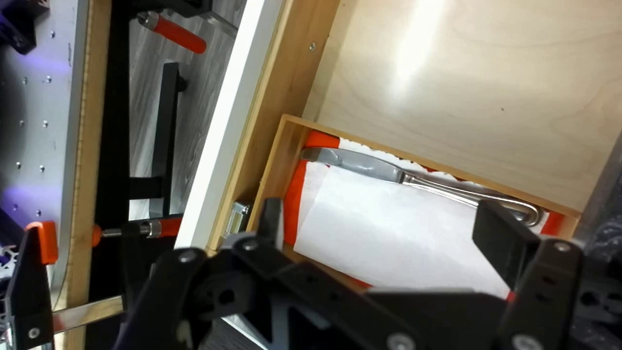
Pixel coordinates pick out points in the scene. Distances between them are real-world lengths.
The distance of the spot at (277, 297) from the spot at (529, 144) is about 295 millimeters.
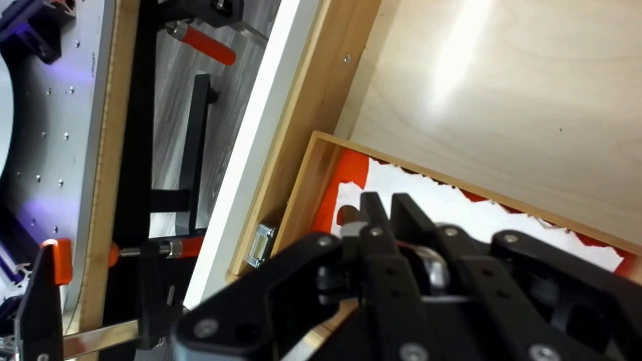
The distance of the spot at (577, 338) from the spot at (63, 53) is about 408 millimeters.
